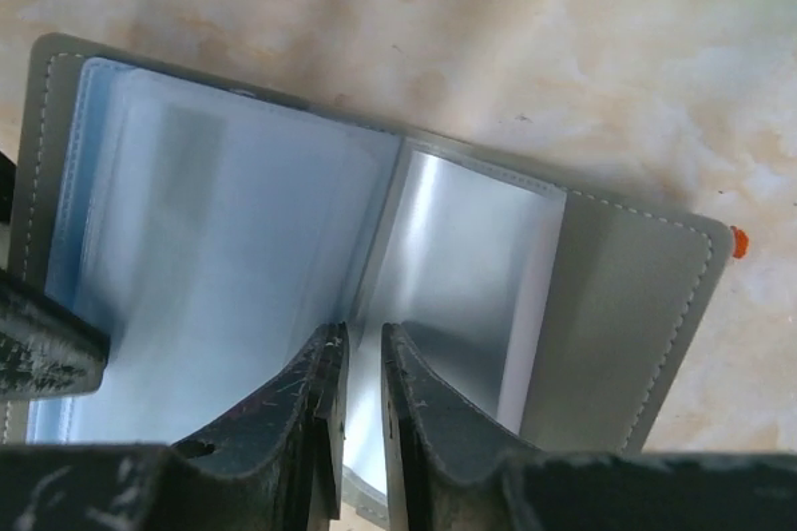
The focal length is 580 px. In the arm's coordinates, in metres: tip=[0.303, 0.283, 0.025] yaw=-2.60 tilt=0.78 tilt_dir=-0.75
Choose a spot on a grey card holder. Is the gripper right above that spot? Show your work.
Grey card holder: pixel (546, 277)
Where the gripper would land: (363, 331)
Gap right in the picture ≈ 0.045 m
Gap up in the picture ≈ 0.017 m
Picture right, in the arm's axes = (cos(yaw), sin(yaw)) = (cos(-2.60), sin(-2.60)) = (-0.857, -0.516)
Picture up, in the arm's axes = (-sin(yaw), cos(yaw)) = (0.516, -0.857)
Move = gap right × picture right + gap up × picture up = 0.045 × (-0.857, -0.516) + 0.017 × (0.516, -0.857) = (-0.030, -0.038) m
Target = tip + move = (0.303, 0.283) + (-0.030, -0.038) = (0.273, 0.245) m
Distance to move = √((-0.030)² + (-0.038)²) = 0.048 m
Lined up (within 0.02 m)? 0.048 ≥ 0.02, so no
